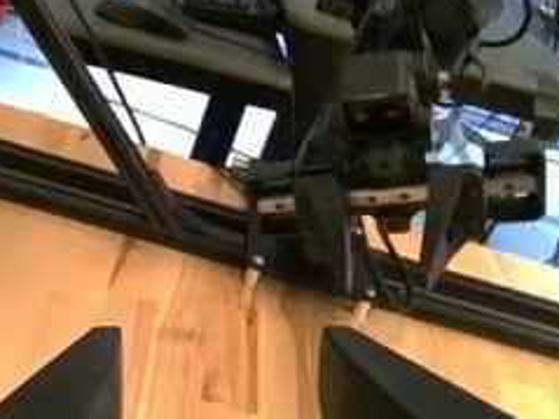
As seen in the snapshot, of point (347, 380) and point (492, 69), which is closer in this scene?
point (347, 380)

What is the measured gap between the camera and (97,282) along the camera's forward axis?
614 millimetres

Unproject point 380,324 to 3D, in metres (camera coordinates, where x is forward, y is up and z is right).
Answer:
(0.709, -0.104, 0.088)

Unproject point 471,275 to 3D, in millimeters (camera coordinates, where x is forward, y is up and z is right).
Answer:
(840, -70, 198)

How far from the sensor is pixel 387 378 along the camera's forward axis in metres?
0.088

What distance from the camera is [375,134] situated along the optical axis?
1.634 feet

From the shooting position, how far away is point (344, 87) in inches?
18.62

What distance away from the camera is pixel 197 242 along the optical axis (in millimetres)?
697

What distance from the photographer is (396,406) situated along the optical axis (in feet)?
0.266

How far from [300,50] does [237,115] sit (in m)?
0.165

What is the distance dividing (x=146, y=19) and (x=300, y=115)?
23.6 centimetres

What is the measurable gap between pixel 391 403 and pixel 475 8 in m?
0.462

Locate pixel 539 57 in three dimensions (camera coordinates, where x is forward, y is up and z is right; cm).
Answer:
(119.6, 22.4, 37.6)

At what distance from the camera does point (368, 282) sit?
719mm

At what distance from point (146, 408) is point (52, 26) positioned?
1.017 ft

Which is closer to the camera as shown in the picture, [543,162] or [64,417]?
[64,417]

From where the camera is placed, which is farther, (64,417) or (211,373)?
(211,373)

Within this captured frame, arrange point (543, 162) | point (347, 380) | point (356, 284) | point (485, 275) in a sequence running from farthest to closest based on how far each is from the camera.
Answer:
point (485, 275) > point (356, 284) > point (543, 162) > point (347, 380)

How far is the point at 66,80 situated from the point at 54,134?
179mm

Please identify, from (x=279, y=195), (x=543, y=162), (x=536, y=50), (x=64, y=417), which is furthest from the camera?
(x=536, y=50)

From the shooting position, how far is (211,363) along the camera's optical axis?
22.93 inches

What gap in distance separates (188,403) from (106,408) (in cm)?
47.0

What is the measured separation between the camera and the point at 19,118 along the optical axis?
0.786 meters
